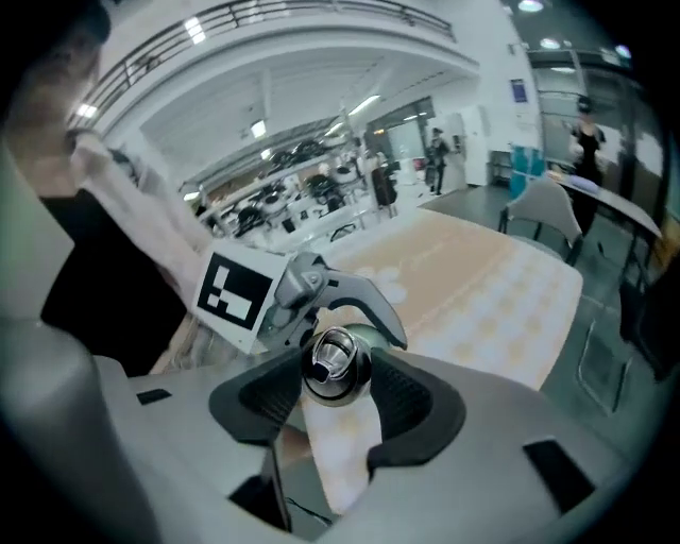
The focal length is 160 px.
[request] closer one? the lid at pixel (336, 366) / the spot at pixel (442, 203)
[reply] the lid at pixel (336, 366)
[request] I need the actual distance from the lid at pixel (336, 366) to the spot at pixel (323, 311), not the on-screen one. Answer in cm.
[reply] approximately 31.3 cm
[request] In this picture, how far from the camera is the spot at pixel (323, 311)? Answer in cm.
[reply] approximately 41.2 cm
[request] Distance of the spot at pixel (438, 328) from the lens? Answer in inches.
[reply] approximately 10.5 in
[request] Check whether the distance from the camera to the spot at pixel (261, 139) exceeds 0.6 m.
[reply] yep
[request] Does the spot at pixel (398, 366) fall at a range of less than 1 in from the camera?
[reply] nope
